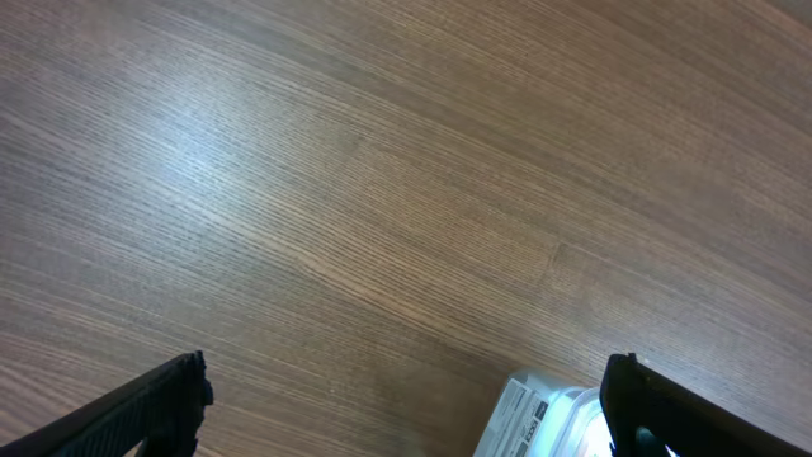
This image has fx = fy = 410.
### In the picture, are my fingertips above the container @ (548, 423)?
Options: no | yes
yes

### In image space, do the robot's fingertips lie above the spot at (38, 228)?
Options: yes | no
no

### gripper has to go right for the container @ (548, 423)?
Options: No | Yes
Yes

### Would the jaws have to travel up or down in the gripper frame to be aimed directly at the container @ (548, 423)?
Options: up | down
down

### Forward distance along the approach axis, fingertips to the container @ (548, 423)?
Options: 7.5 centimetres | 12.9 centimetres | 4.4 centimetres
7.5 centimetres

